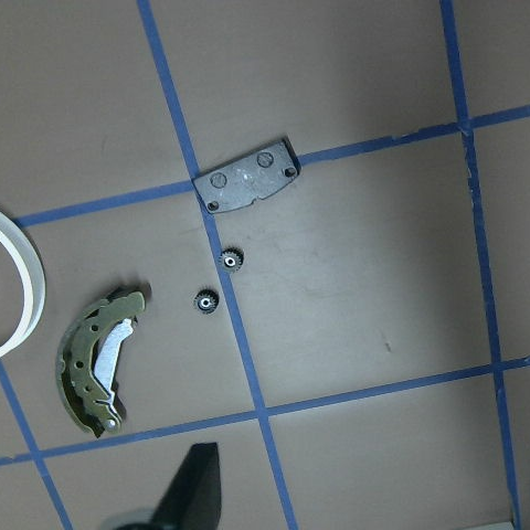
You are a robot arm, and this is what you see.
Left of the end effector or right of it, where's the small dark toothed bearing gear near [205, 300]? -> Left.
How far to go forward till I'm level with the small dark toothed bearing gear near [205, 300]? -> Roughly 32.2 cm.
